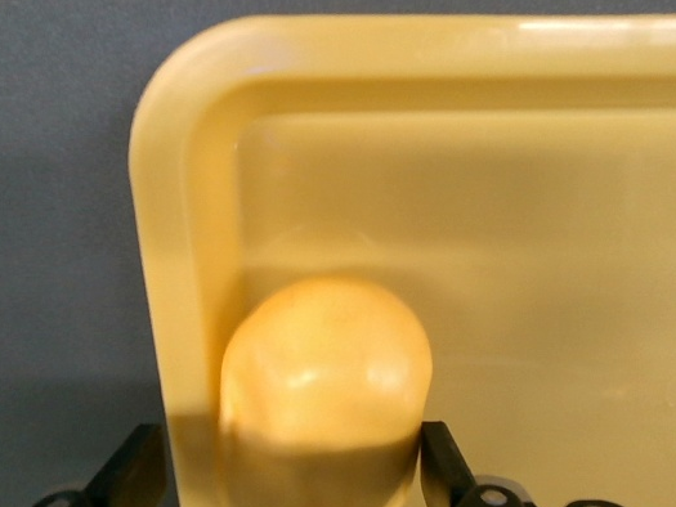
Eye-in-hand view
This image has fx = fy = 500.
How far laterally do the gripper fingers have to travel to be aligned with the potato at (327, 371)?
right by 1.1 centimetres
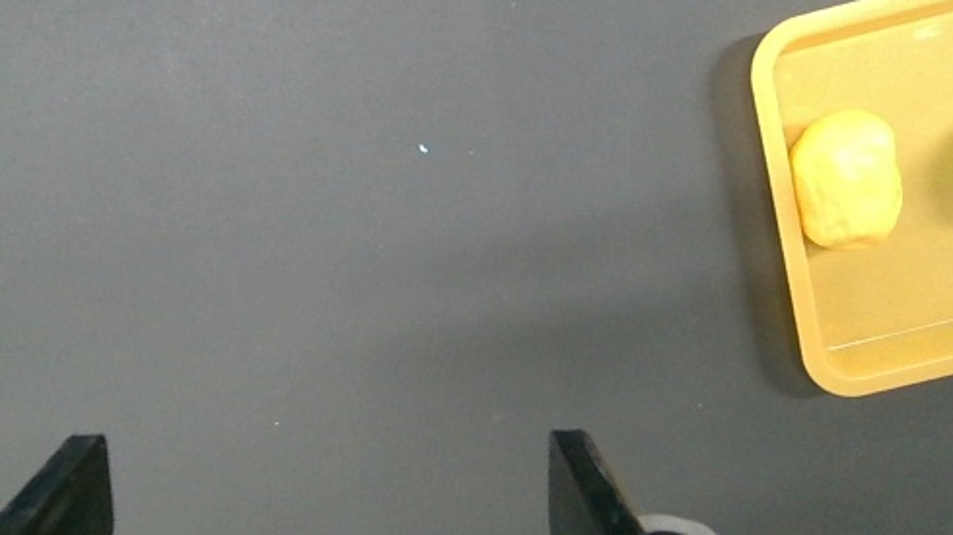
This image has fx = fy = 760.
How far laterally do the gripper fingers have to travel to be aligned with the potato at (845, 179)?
right by 30.5 centimetres
